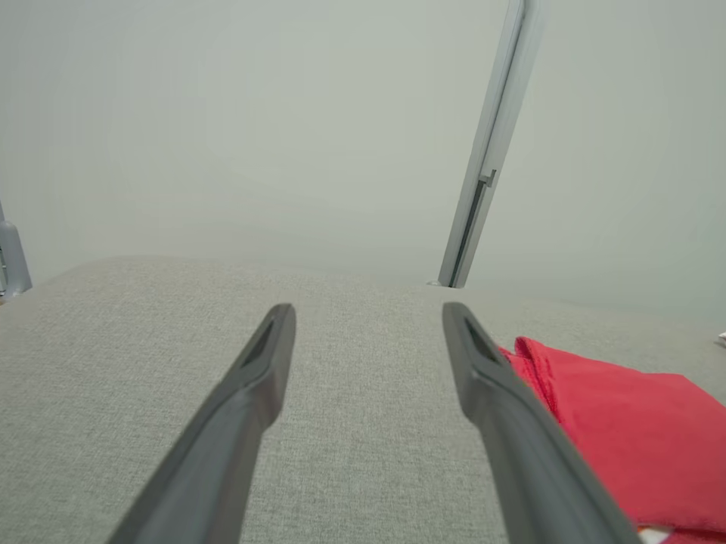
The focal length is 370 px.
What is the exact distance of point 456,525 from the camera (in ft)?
0.652

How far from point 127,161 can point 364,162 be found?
47.5cm

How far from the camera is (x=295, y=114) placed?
0.715 meters

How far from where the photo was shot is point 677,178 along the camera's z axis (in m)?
0.719

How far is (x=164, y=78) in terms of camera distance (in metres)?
0.690

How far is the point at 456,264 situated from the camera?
841 mm

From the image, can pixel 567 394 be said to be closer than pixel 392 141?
Yes

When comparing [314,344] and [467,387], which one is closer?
[467,387]

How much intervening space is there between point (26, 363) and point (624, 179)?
93.9cm

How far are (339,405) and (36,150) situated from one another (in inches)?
34.00

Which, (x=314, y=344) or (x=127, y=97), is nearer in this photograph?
(x=314, y=344)

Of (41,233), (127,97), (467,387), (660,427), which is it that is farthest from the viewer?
(41,233)

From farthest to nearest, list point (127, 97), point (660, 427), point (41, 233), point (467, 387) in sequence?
point (41, 233) > point (127, 97) > point (660, 427) > point (467, 387)

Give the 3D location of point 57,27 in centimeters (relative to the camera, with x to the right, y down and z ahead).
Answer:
(-53.7, -43.2, 65.0)

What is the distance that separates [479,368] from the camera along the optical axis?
77mm

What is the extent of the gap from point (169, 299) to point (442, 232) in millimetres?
576

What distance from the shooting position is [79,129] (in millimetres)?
726

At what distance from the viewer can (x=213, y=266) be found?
1.544 ft

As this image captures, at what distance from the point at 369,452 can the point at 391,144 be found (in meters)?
0.623

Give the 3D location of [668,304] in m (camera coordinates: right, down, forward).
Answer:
(0.717, 0.076, 0.824)

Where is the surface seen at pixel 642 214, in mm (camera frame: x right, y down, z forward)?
(587, -121, 752)

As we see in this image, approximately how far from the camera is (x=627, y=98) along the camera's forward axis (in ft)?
2.196

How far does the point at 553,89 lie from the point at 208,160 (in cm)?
67.1
